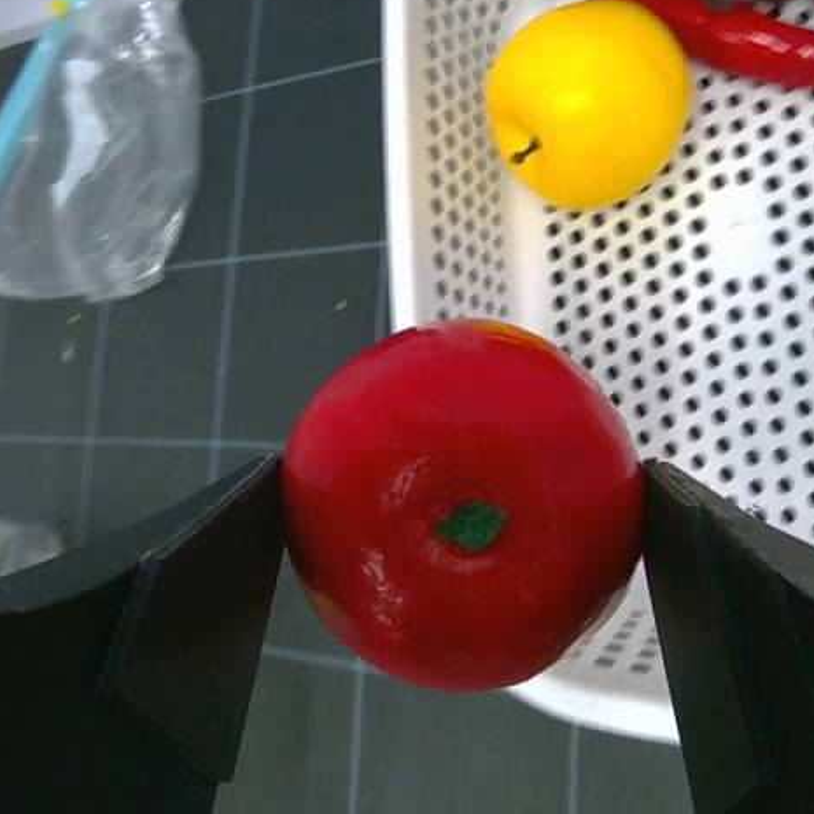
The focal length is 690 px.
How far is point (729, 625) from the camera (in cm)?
9.5
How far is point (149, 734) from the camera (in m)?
0.082
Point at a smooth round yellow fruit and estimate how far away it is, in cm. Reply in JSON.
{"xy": [590, 86], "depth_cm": 25.8}
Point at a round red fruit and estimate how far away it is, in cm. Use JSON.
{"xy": [463, 473], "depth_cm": 11.5}
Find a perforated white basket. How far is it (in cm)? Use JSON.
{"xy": [797, 315], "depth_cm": 27.6}
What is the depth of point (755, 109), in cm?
29.3
